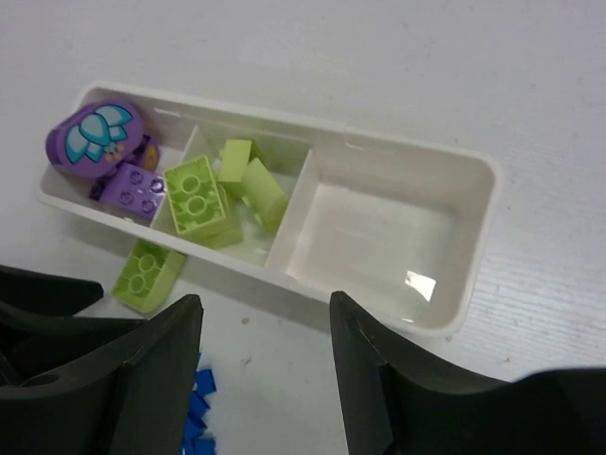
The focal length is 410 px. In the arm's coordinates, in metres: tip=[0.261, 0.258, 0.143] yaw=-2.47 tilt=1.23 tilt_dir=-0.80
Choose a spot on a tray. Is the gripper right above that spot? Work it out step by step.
Tray: at (491, 180)
Spot straight below the gripper: (324, 341)
Offset right in the image ≈ 0.098 m
Offset up in the image ≈ 0.067 m
Image right, in the arm's axes = (cos(yaw), sin(yaw)) = (cos(-2.47), sin(-2.47)) = (-0.783, -0.622)
Image up, in the arm's axes = (-sin(yaw), cos(yaw)) = (0.622, -0.783)
Move = offset right * image right + offset up * image up = 0.098 * (-0.783, -0.622) + 0.067 * (0.622, -0.783) = (-0.035, -0.113) m
Goal = tip + move = (0.261, 0.258) + (-0.035, -0.113) = (0.226, 0.145) m
Distance to move = sqrt((-0.035)^2 + (-0.113)^2) = 0.118 m
Lined up (within 0.02 m)? 0.118 >= 0.02, so no
